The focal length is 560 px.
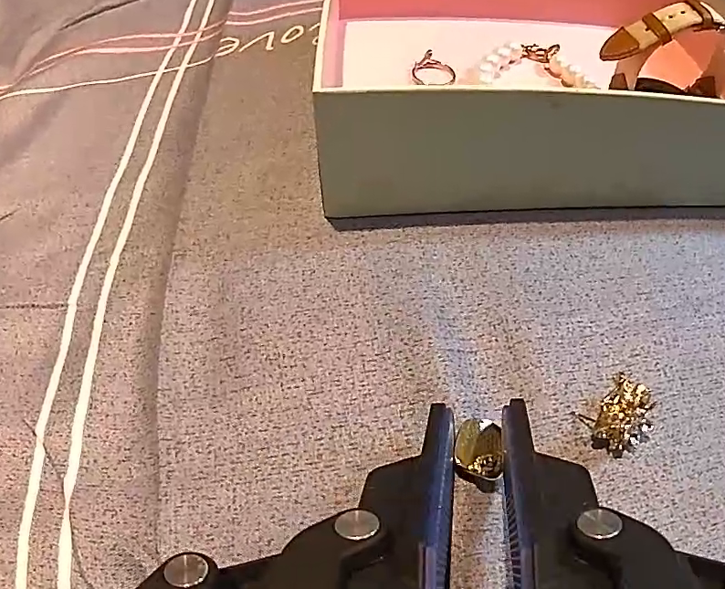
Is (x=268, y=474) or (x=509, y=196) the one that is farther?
(x=509, y=196)

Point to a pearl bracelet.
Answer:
(534,63)

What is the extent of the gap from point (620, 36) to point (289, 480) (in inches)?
7.83

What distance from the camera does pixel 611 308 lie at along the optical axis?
155 millimetres

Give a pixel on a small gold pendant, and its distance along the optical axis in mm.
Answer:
(478, 447), 128 mm

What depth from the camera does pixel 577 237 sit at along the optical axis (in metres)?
0.175

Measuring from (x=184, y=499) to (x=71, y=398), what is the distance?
0.053 m

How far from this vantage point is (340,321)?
0.159m

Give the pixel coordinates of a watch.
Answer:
[673,44]

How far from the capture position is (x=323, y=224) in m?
0.184

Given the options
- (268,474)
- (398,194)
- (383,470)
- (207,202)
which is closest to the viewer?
(383,470)

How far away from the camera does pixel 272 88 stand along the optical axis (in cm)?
24.2

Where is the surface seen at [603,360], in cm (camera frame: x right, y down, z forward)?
(6.6, 1.9, 14.5)

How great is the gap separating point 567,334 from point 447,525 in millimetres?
83

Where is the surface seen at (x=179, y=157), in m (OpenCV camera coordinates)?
(-0.079, -0.056, 0.225)

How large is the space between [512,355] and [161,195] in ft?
0.482

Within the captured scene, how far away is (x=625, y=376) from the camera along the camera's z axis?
0.140 meters

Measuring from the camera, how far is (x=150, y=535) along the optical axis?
0.124 metres

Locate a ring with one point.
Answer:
[433,73]

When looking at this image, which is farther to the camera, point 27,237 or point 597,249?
point 27,237

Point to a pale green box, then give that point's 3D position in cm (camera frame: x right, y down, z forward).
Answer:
(572, 152), at (6.5, -4.5, 16.3)

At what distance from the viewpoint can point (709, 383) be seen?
137 millimetres

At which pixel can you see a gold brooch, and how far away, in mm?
(621, 412), 128 mm
